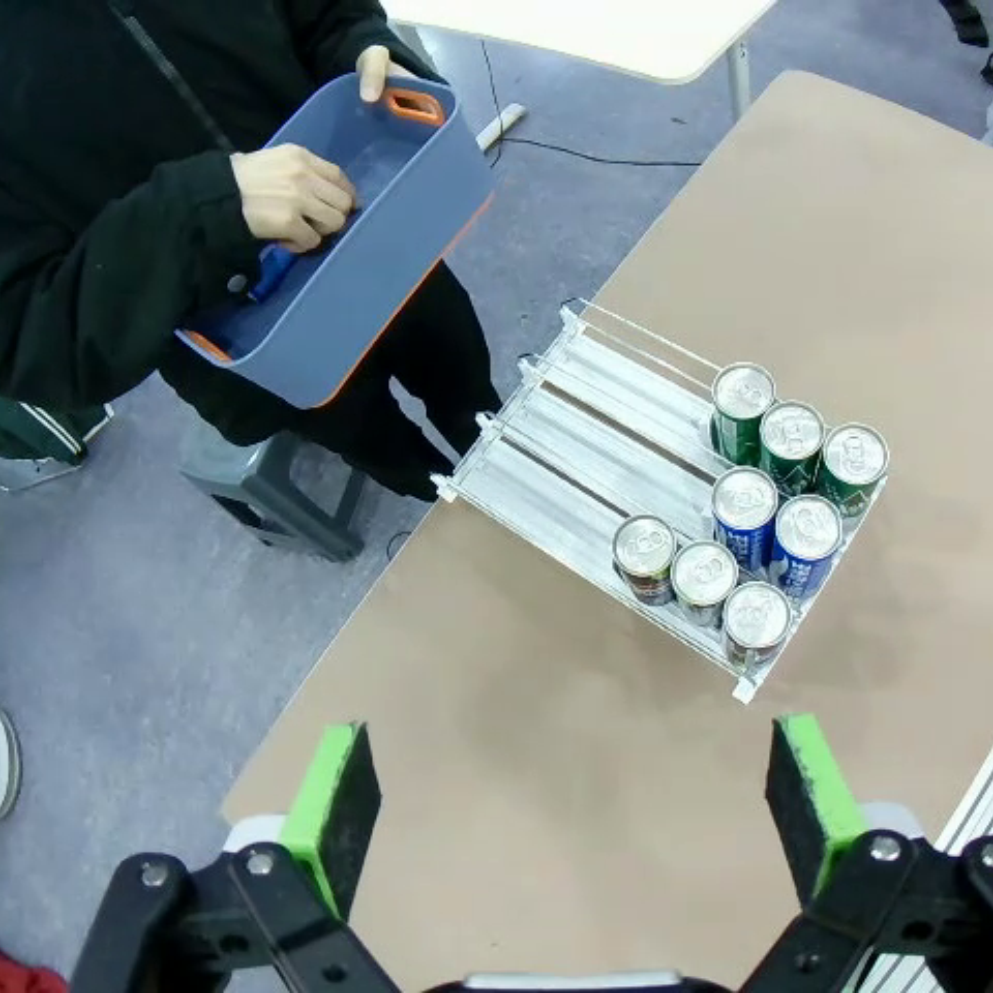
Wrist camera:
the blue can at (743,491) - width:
4.4 centimetres.
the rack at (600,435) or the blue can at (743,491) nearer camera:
The blue can.
